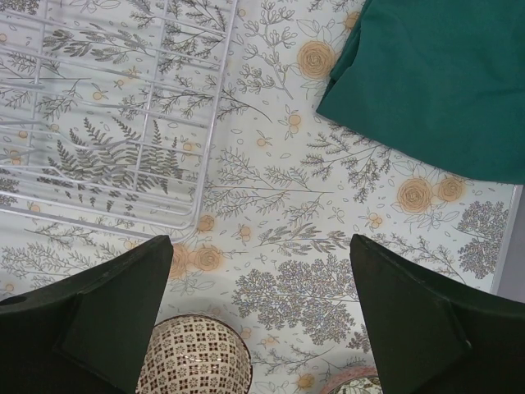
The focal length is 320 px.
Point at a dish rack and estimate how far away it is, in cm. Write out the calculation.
Location: (92, 160)
Edge pixels: (118, 23), (118, 234)
Size in the image = 234 - 23 = 211 px
True size ≈ 21.9 cm
Depth = focal length × true size / size in the image = 320 × 21.9 / 211 = 33.2 cm
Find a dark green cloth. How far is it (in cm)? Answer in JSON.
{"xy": [427, 82], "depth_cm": 30.1}
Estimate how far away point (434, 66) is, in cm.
30.1
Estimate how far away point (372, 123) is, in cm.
31.7
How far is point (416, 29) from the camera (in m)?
0.298
